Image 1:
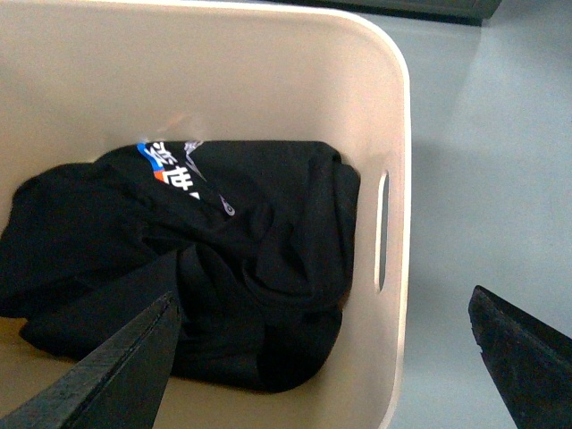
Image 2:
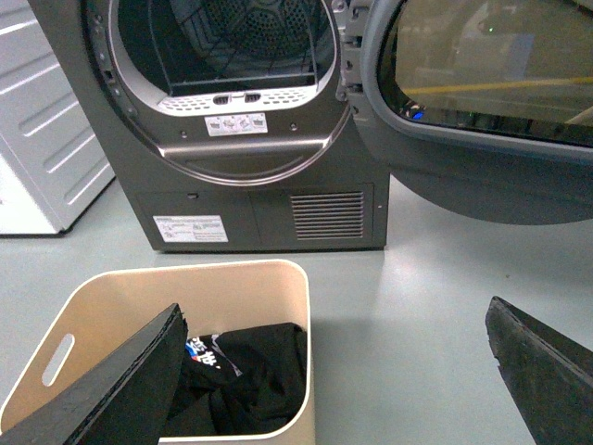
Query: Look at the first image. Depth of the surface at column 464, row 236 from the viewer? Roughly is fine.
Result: 42 cm
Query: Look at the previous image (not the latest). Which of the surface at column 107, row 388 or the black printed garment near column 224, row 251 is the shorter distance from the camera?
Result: The surface at column 107, row 388
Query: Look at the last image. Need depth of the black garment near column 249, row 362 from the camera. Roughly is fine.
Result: 62 cm
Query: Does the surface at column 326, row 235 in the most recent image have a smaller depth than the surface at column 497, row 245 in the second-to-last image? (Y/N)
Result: N
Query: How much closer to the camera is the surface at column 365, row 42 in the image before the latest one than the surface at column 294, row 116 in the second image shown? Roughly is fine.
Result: 47 cm
